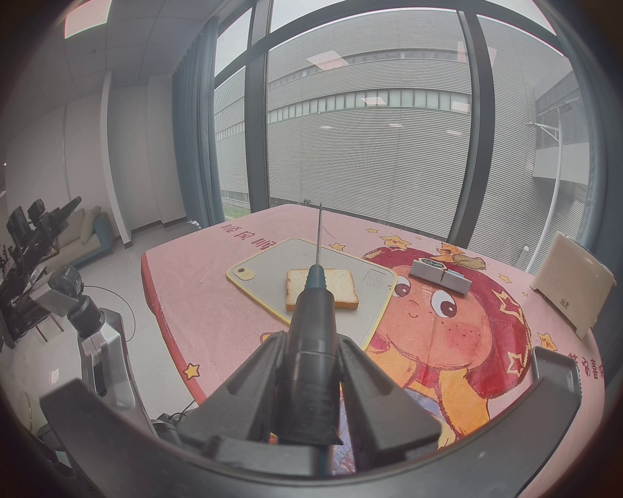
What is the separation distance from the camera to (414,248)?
1.221ft

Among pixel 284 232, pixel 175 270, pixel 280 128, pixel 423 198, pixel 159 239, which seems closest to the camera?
pixel 175 270

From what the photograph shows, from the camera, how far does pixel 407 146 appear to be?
67.8 cm

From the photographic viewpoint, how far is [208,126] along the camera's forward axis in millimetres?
1319

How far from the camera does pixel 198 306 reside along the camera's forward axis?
0.21 metres

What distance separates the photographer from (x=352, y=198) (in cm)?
98.5

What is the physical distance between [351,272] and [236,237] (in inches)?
11.59

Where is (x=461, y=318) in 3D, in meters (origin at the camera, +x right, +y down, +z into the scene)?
(0.220, 0.102, 0.185)

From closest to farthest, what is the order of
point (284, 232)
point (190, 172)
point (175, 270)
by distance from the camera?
1. point (175, 270)
2. point (284, 232)
3. point (190, 172)

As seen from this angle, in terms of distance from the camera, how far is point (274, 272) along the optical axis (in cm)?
27.7

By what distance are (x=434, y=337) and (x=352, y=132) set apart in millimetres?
995

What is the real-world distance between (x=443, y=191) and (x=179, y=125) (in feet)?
9.75

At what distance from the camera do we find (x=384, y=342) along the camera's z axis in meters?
0.17

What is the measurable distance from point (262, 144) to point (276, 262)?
131.6 centimetres

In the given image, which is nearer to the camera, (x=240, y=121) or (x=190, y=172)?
(x=240, y=121)

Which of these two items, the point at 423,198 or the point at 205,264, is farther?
the point at 423,198

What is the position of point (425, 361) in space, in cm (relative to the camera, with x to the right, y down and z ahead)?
(12.6, 12.4, 14.2)

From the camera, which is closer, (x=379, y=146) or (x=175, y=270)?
(x=175, y=270)

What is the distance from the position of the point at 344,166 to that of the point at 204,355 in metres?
1.04

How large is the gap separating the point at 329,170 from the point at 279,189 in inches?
19.95

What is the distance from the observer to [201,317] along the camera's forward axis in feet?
0.62

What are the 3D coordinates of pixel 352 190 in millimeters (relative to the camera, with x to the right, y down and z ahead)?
(246, -352, 964)

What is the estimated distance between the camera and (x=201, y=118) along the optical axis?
1240mm
